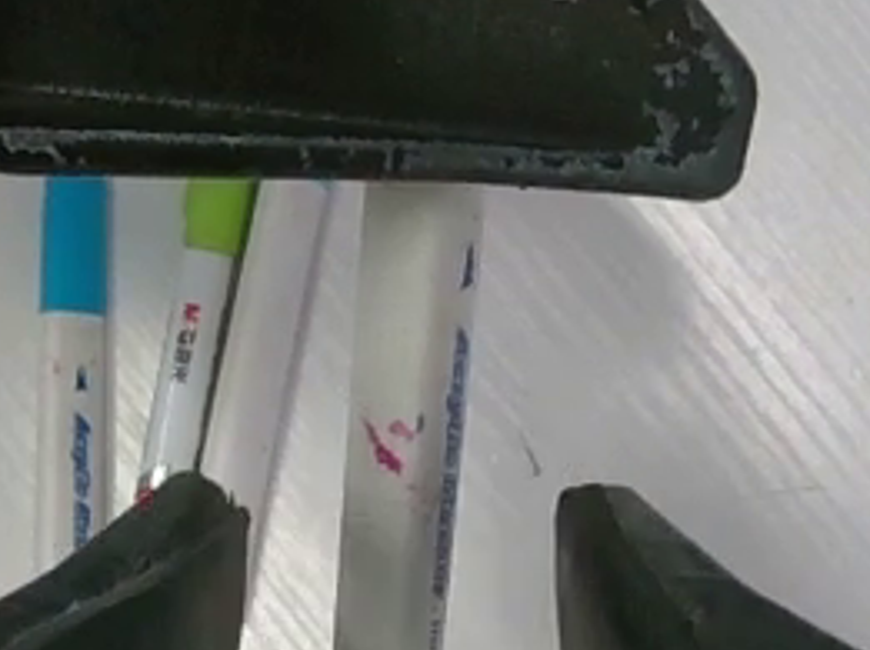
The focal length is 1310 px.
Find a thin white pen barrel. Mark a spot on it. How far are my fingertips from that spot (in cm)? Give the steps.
Where the fingertips would meet: pixel (396, 511), depth: about 14.9 cm
Thin white pen barrel: pixel (418, 395), depth: about 13.0 cm
Ahead = object depth - fingertip depth = 13.0 - 14.9 = -1.9 cm
Right of the fingertips: about 0.3 cm
Down from the fingertips: about -1.4 cm
Distance = sqrt(ahead^2 + right^2 + down^2) = sqrt((-1.9)^2 + 0.3^2 + (-1.4)^2) = 2.4 cm
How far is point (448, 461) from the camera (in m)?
0.13
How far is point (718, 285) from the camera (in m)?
0.24
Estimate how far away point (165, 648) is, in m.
0.11
